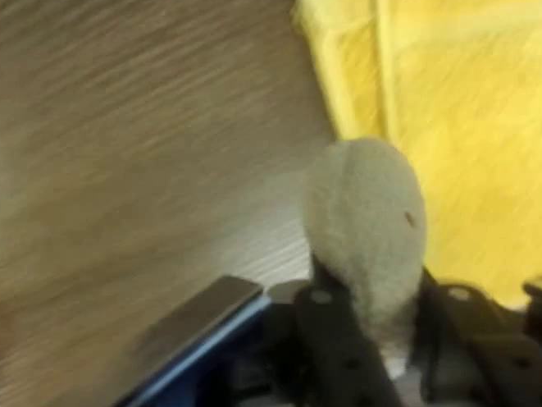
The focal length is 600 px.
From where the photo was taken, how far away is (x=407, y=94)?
237 mm

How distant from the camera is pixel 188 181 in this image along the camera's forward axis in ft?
0.829

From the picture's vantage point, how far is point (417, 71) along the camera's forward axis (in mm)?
232

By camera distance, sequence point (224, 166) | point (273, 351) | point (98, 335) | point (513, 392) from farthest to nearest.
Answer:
1. point (98, 335)
2. point (224, 166)
3. point (273, 351)
4. point (513, 392)

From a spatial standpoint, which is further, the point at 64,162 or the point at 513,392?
the point at 64,162

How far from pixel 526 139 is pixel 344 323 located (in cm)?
17.6

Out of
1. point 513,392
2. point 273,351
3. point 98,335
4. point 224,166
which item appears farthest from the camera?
point 98,335

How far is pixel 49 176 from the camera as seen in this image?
246mm

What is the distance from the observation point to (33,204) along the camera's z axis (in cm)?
25.3

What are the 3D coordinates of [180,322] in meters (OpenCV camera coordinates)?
(-0.018, 0.023, 0.117)

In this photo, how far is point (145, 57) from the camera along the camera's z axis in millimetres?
221

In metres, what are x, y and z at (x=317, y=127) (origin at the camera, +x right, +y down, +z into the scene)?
(0.019, -0.031, 0.243)

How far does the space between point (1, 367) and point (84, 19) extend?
19.1cm

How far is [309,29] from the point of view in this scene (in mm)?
219

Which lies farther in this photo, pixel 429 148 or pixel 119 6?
pixel 429 148

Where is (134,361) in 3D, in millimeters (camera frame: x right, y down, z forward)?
(-24, 28, 105)

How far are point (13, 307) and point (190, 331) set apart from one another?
0.202m

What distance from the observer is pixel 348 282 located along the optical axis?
0.439 ft

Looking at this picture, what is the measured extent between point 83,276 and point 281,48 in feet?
0.457

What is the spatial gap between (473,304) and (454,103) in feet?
0.441

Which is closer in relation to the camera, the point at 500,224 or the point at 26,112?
the point at 26,112

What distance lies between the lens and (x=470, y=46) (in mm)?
229

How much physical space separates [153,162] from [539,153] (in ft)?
0.535
